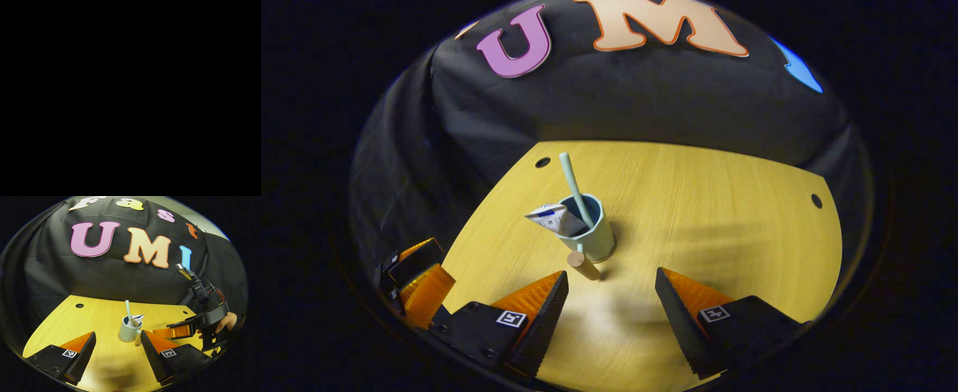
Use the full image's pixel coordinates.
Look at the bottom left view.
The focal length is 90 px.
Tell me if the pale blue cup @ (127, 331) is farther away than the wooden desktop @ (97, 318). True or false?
False
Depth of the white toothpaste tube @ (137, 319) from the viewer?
Approximately 26.4 cm
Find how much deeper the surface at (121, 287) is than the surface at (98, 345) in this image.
Approximately 35.0 cm
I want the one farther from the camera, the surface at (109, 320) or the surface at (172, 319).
The surface at (172, 319)
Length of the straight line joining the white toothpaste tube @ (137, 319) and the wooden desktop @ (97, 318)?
Approximately 24.5 cm
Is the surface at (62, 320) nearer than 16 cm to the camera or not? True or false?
False
